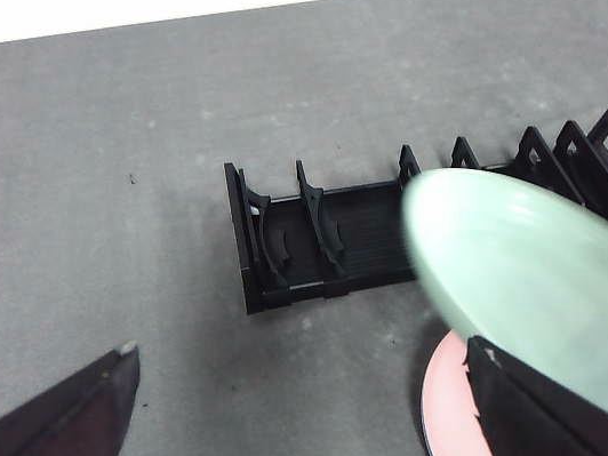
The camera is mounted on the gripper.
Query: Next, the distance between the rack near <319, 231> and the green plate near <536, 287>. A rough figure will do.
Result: 22 centimetres
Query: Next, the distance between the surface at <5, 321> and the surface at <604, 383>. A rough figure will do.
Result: 47 centimetres
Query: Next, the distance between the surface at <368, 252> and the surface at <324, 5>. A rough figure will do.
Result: 43 centimetres
